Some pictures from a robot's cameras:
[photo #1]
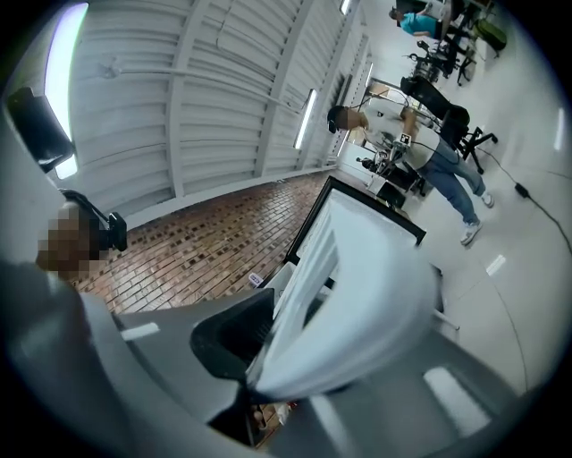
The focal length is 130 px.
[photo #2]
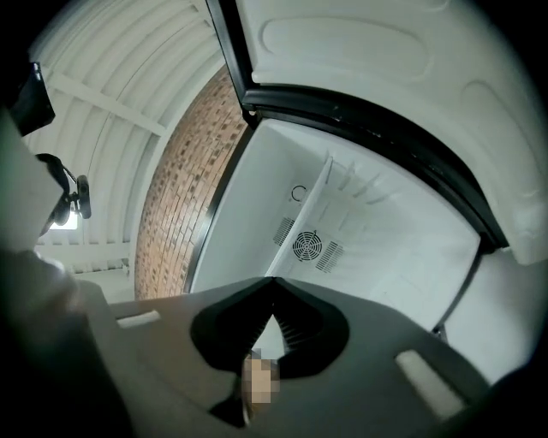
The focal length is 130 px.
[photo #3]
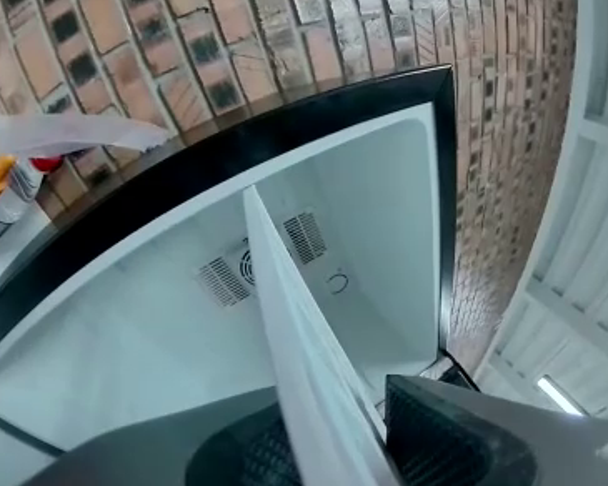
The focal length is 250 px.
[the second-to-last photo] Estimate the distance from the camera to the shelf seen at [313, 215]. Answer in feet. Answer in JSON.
{"result_ft": 1.2}
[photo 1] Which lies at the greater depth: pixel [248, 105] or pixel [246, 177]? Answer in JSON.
{"result": "pixel [246, 177]"}
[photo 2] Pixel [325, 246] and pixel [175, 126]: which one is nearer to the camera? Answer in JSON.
{"result": "pixel [325, 246]"}
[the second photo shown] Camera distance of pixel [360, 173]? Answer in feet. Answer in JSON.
{"result_ft": 0.6}
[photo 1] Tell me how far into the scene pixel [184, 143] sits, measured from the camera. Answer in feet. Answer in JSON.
{"result_ft": 4.0}
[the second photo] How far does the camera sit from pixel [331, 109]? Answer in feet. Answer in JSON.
{"result_ft": 0.3}
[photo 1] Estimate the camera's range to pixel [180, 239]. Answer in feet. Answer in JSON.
{"result_ft": 3.1}
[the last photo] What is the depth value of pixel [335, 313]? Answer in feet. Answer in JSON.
{"result_ft": 1.6}
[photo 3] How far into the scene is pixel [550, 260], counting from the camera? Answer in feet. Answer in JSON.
{"result_ft": 4.9}
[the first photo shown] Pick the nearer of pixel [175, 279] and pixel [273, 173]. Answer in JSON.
{"result": "pixel [175, 279]"}
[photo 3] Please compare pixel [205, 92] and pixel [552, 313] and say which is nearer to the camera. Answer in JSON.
{"result": "pixel [205, 92]"}
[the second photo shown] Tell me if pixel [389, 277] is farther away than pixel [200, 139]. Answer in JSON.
{"result": false}
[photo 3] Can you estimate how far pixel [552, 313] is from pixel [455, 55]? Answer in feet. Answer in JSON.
{"result_ft": 7.6}
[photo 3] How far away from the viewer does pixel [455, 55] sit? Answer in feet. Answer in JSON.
{"result_ft": 1.5}
